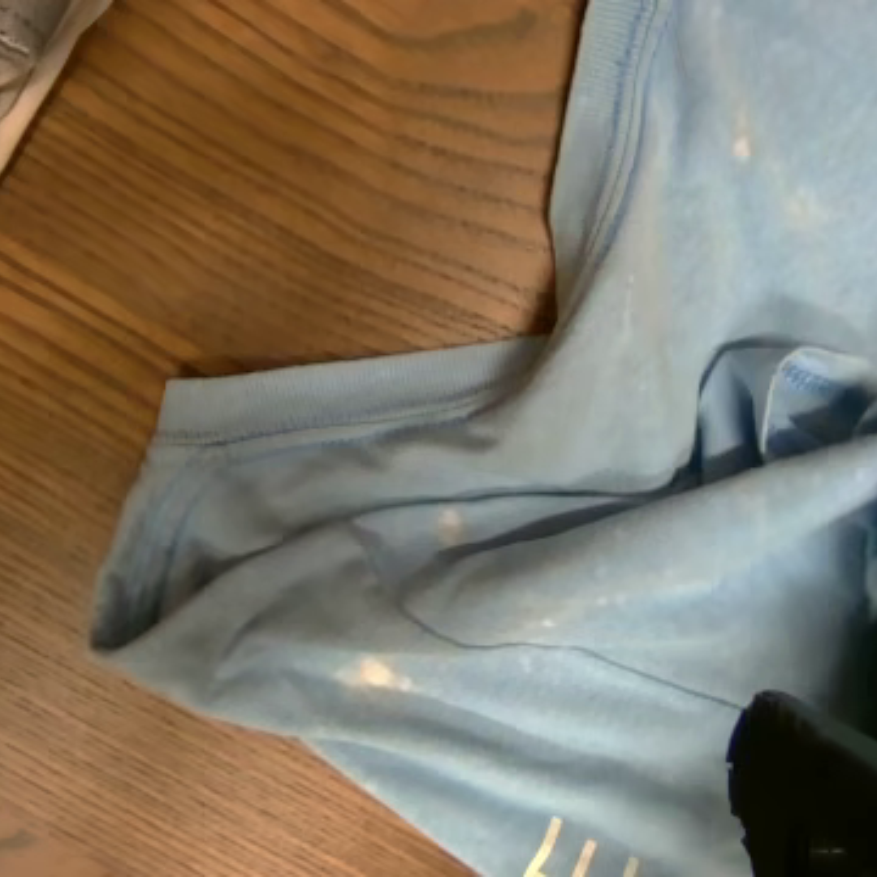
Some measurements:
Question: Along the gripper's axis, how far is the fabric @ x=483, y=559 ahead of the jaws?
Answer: 12.0 cm in the pointing direction.

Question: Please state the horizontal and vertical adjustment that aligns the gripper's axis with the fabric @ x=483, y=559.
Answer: You'd move 3.5 cm right and 5.9 cm down.

